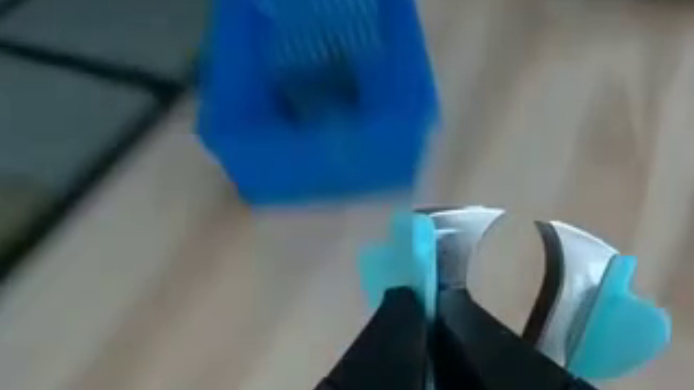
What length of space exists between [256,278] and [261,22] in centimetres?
17.8

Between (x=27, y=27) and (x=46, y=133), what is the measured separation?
569mm

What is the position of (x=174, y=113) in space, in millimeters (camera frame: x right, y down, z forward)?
(-105, -50, 438)

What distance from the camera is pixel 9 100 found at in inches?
74.60

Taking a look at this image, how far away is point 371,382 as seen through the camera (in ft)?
0.240

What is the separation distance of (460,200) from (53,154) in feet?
5.087

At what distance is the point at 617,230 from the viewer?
0.336 metres

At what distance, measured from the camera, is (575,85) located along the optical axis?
0.418 meters

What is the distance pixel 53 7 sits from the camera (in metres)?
2.228

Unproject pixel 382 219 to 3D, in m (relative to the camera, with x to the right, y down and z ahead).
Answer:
(0.019, 0.013, 0.356)

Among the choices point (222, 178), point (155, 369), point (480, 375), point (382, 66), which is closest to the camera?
point (480, 375)

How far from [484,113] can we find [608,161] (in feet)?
0.249

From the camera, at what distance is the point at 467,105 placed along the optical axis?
0.415 m

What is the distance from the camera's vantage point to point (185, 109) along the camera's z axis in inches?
17.27

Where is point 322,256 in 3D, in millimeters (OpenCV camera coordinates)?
(-12, 30, 343)

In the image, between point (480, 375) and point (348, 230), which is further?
point (348, 230)

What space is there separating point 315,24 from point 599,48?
18.0 centimetres

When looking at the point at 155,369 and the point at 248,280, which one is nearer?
the point at 155,369

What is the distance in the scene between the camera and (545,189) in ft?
1.180

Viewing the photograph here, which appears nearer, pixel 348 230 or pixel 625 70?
pixel 348 230

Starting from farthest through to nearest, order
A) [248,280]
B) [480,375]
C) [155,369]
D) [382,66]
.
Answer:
[382,66], [248,280], [155,369], [480,375]

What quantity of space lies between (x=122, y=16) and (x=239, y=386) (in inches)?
80.91

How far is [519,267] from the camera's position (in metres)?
0.326
